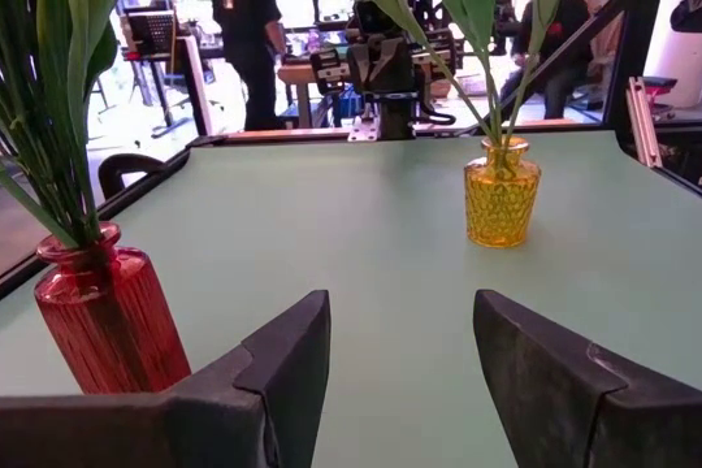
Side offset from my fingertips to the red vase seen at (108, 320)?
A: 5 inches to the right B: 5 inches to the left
B
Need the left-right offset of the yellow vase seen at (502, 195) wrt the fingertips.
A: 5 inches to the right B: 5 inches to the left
A
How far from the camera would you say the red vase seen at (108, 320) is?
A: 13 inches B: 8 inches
B
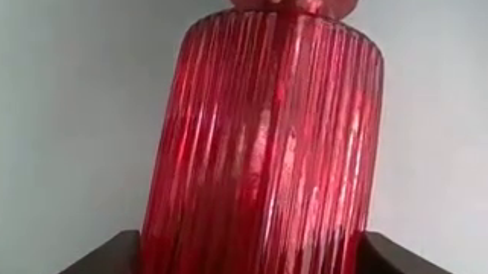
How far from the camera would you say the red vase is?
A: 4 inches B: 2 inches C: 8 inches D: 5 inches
A
